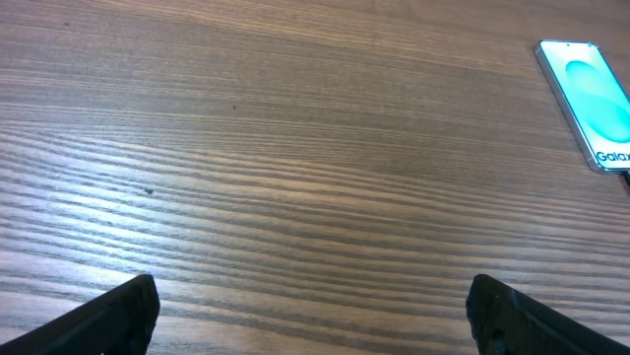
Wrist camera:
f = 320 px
Is the gripper more to the left than the phone is? Write 1 for yes and 0 for no.
1
How much farther forward along the gripper's axis is the phone than the fingertips, in centimetres? No need to be exact.
24
In the gripper's camera frame: up or down to point at the phone?
up
